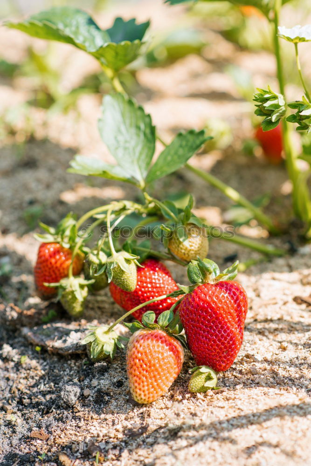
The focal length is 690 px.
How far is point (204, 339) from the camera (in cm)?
30.1
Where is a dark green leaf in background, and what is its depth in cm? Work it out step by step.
Pixel: (86, 34)
Edges: (7, 22), (140, 47)
Size in pixels = sqrt((140 - 7)**2 + (47 - 22)**2) = 135 px
Actual size ~ 7.2 cm
Depth = focal length * actual size / size in pixels = 690 * 7.2 / 135 = 36.8 cm
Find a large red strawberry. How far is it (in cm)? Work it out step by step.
Pixel: (213, 315)
Edges: (210, 260), (217, 371)
Size in pixels = sqrt((217 - 210)**2 + (371 - 260)**2) = 111 px
Actual size ~ 4.9 cm
Depth = focal length * actual size / size in pixels = 690 * 4.9 / 111 = 30.5 cm
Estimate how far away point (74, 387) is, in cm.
31.7
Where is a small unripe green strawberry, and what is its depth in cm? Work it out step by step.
Pixel: (102, 343)
Edges: (86, 349), (127, 338)
Size in pixels = sqrt((127 - 86)**2 + (349 - 338)**2) = 42 px
Actual size ~ 1.9 cm
Depth = focal length * actual size / size in pixels = 690 * 1.9 / 42 = 31.2 cm
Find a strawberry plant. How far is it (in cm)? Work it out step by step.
Pixel: (152, 214)
Edges: (85, 13), (191, 390)
Size in pixels = sqrt((191 - 85)**2 + (390 - 13)**2) = 392 px
Actual size ~ 19.2 cm
Depth = focal length * actual size / size in pixels = 690 * 19.2 / 392 = 33.8 cm
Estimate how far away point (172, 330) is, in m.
0.306
